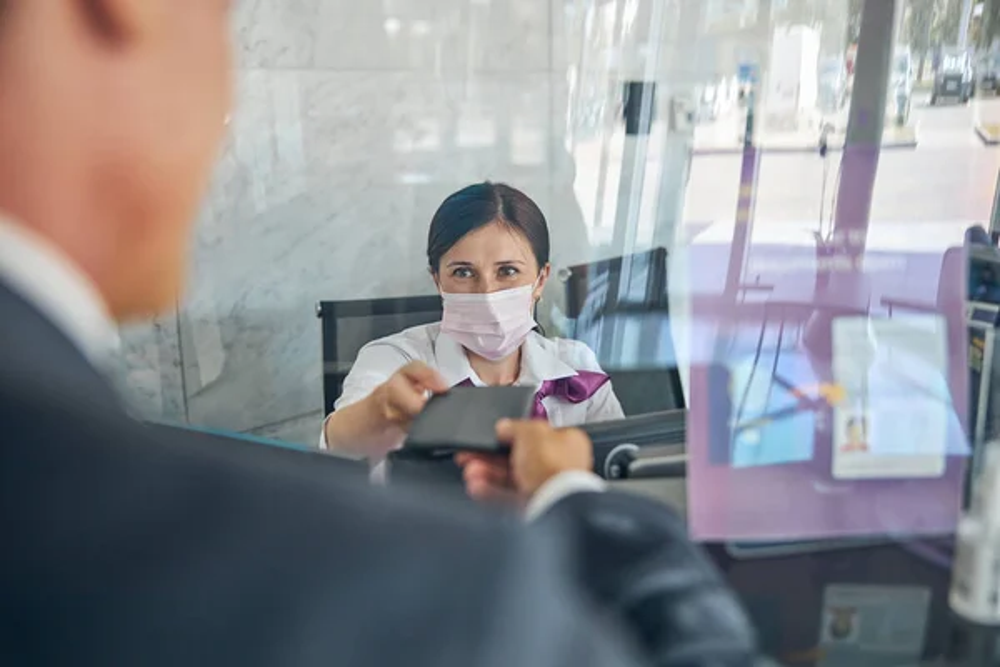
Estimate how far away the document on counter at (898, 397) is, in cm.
74.9
